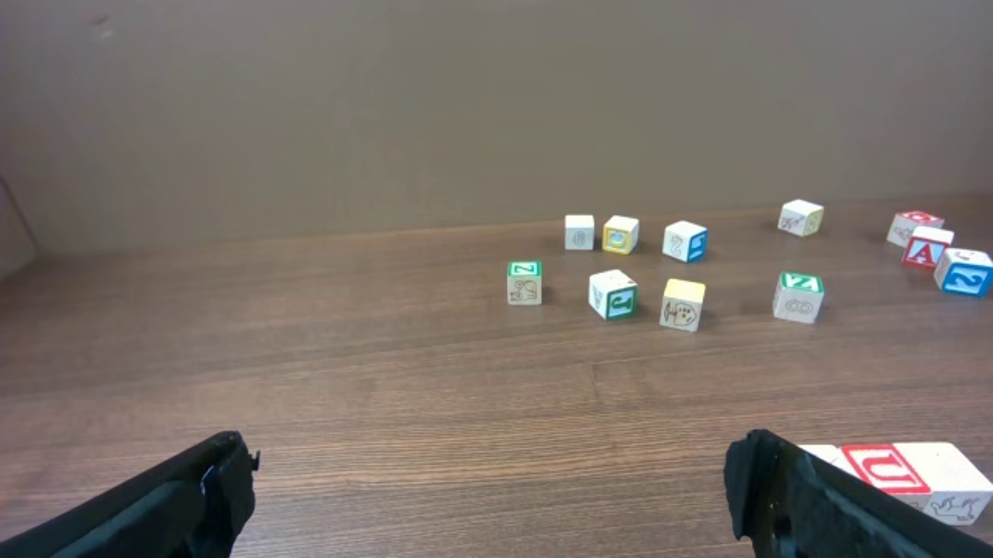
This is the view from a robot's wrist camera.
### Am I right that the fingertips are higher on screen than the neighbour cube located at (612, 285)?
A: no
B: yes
A

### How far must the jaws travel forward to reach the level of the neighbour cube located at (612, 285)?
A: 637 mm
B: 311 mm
B

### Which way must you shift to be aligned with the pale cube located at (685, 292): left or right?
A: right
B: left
A

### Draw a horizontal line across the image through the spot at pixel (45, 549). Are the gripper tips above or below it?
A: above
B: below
A

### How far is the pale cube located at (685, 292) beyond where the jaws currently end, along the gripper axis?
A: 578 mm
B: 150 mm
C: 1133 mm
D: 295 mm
D

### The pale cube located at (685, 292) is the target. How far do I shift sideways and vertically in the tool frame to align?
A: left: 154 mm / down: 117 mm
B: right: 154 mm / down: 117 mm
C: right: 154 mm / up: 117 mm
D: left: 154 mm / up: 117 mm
B

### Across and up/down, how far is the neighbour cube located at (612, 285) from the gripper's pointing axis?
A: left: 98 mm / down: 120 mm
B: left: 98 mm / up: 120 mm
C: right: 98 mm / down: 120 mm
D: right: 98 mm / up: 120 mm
C

